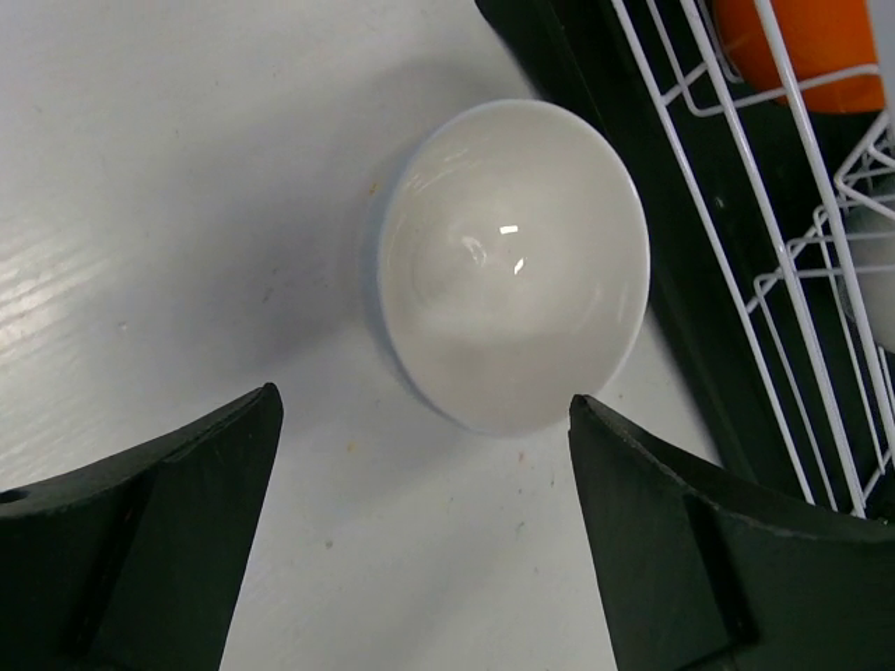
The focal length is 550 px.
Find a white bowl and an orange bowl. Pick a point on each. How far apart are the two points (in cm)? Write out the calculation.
White bowl: pixel (513, 250), depth ≈ 25.4 cm
Orange bowl: pixel (828, 35), depth ≈ 17.7 cm
Difference across the image ≈ 11.0 cm
Depth difference = 25.4 − 17.7 = 7.7 cm
Distance = √(difference across the image² + depth difference²) = √(11.0² + 7.7²) = 13.4 cm
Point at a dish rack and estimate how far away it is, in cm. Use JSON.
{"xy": [806, 259], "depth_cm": 30.5}
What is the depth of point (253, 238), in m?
0.21
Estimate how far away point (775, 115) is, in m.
0.30
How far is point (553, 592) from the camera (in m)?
0.30
